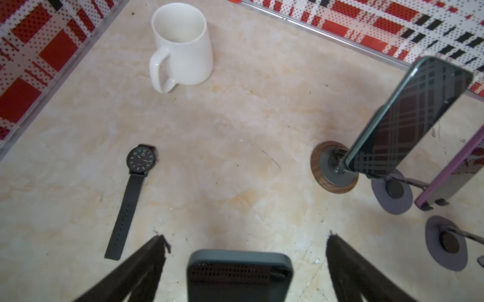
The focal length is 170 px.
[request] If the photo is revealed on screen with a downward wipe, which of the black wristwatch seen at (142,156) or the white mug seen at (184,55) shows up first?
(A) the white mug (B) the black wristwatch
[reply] A
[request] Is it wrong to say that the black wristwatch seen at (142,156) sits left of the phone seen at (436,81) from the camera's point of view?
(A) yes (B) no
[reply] B
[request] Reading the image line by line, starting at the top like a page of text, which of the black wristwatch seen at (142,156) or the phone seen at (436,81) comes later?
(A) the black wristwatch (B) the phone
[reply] A
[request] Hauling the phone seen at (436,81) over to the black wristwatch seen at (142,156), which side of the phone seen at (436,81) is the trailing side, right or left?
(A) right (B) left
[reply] A
